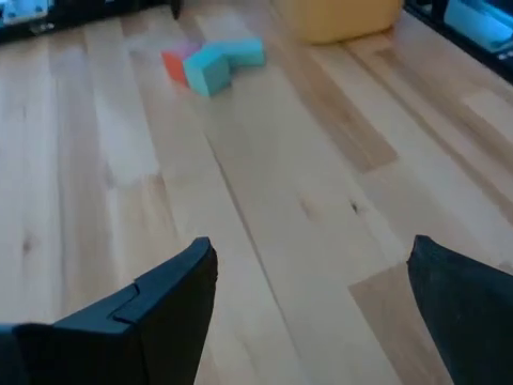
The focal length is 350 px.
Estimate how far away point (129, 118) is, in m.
0.323
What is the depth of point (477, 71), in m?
0.334
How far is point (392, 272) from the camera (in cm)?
21.5
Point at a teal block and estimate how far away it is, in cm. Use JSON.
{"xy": [206, 64], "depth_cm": 31.4}
